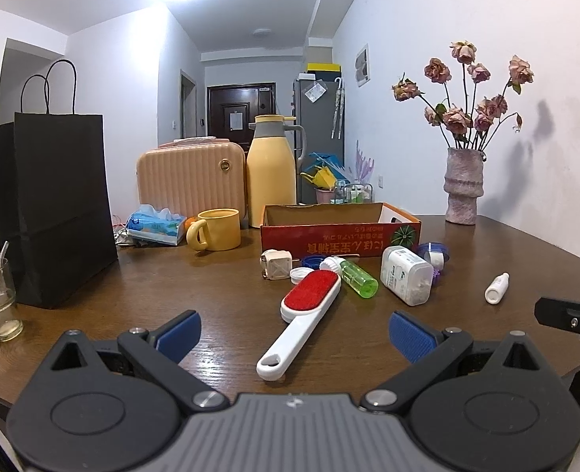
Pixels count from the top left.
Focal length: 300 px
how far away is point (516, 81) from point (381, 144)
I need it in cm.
Approximately 159 centimetres.
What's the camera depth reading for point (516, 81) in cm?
Approximately 55 centimetres.
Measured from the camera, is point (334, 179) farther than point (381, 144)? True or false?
True.
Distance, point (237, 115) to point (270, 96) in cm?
Approximately 64 centimetres.
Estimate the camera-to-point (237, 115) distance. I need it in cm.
Approximately 474 centimetres.
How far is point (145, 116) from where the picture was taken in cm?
Approximately 260 centimetres.
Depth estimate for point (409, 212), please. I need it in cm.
Approximately 171 centimetres.
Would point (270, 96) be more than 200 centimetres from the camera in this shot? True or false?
True.
